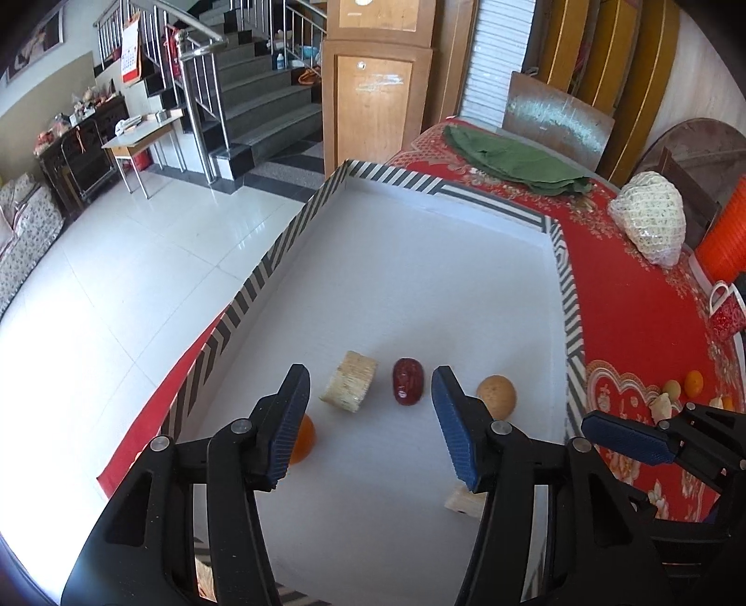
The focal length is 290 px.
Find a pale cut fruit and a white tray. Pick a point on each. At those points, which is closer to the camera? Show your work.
Pale cut fruit: at (348, 386), depth ≈ 14.2 cm
White tray: at (408, 264), depth ≈ 22.8 cm
Comparison: 14.2 < 22.8
Closer to the camera: pale cut fruit
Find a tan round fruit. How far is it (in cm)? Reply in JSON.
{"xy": [495, 390], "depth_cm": 15.0}
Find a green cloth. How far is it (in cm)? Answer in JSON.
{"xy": [506, 158], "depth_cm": 35.2}
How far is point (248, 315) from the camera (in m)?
0.177
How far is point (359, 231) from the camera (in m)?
0.245
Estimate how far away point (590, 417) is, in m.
0.105
